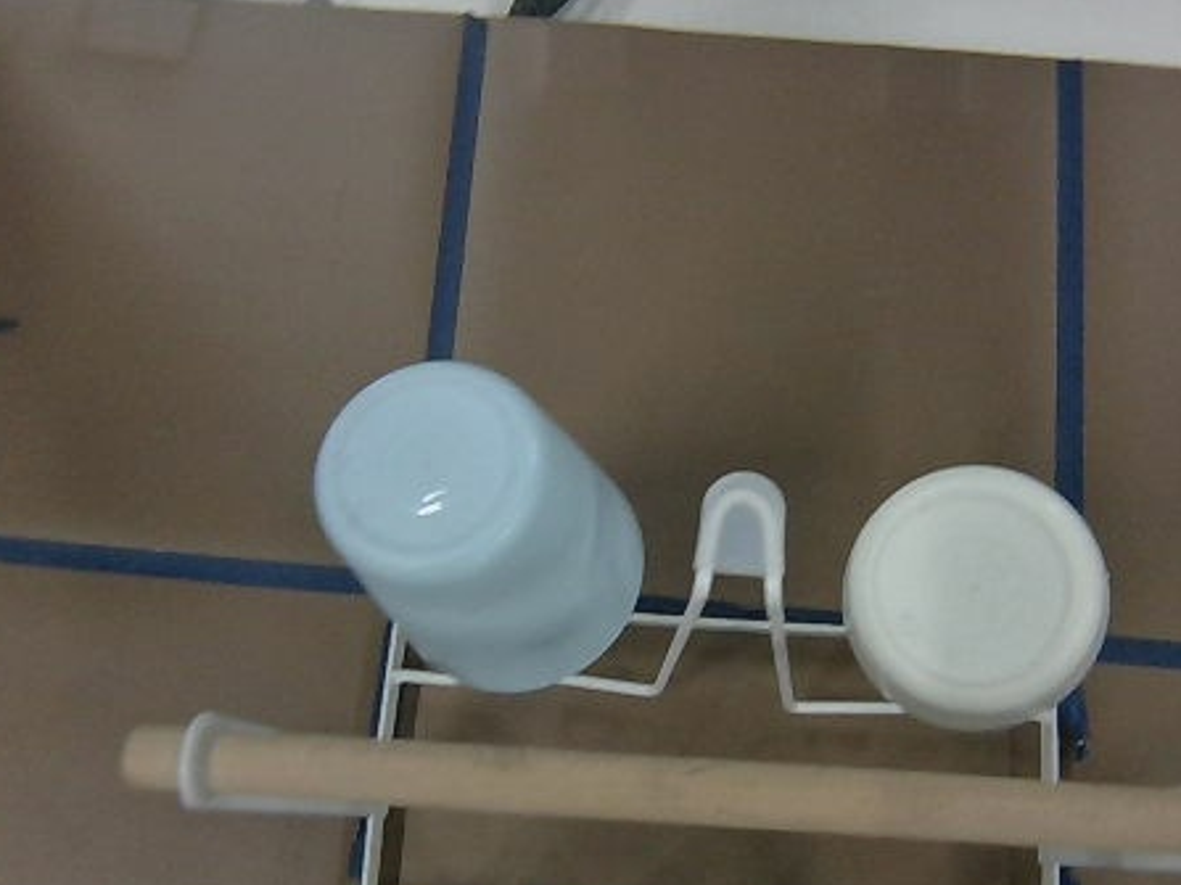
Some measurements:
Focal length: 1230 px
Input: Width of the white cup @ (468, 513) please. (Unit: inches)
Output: That'd be about 2.4 in.
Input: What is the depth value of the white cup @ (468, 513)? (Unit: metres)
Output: 0.282 m.
